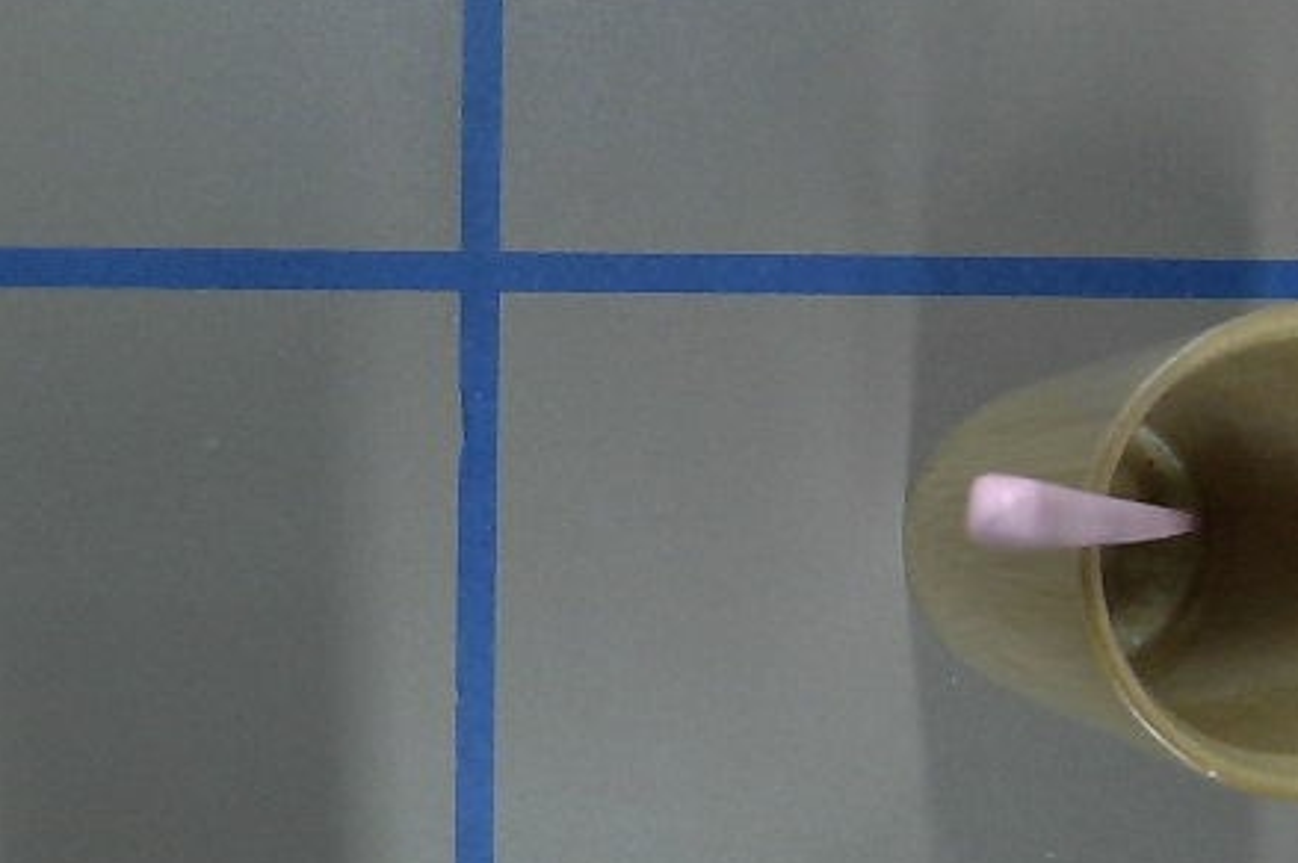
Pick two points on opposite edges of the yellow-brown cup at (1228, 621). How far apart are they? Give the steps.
True size ≈ 7.6 cm
Edge pixels: (1228, 320), (1228, 784)
Size in the image = 784 − 320 = 464 px
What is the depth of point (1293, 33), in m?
0.346
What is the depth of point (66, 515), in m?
0.344
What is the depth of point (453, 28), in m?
0.341
